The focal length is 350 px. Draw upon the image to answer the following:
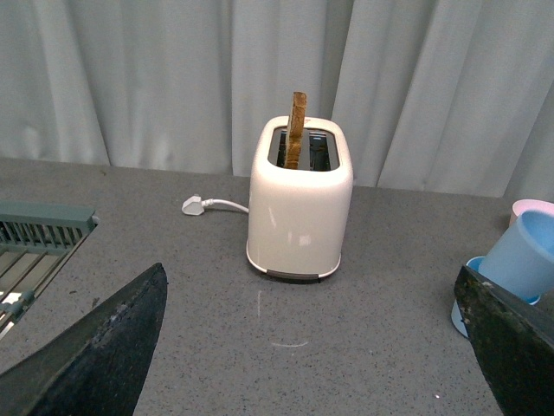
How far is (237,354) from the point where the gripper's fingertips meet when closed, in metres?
0.321

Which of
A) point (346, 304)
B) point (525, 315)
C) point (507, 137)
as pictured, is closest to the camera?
point (525, 315)

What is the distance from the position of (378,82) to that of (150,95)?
432 mm

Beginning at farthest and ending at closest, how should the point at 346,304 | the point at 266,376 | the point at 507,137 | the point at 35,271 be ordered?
the point at 507,137
the point at 35,271
the point at 346,304
the point at 266,376

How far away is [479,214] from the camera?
661 mm

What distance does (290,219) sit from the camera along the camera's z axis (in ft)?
1.380

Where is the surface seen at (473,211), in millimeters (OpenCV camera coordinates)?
(384, -4, 671)

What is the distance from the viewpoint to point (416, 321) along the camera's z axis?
438 mm

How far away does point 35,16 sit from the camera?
598 millimetres

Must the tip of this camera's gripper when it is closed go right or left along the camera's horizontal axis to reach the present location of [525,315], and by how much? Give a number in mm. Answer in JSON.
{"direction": "right", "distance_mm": 45}

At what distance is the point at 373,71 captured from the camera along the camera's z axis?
596mm

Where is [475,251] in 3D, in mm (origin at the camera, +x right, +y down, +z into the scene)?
(328, 64, 565)

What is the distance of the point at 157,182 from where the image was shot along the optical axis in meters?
0.697

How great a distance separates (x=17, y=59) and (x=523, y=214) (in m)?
0.851

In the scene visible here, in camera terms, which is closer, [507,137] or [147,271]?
[147,271]

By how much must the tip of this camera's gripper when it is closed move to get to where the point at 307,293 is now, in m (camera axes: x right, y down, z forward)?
(0.032, 0.090, 0.365)

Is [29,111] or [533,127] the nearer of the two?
[533,127]

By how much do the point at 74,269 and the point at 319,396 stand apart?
371mm

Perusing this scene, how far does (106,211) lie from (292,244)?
365 mm

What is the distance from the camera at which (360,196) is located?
27.25 inches

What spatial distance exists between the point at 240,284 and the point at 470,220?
17.84 inches

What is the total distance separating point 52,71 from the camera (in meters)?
0.639

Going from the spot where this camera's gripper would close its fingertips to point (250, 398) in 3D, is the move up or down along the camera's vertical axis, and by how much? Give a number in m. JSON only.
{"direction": "down", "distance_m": 0.168}

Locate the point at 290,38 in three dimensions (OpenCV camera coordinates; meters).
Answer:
(0.023, -0.295, 0.582)

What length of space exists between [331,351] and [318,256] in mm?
117

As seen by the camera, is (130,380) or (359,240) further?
(359,240)

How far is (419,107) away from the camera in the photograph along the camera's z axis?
61.3cm
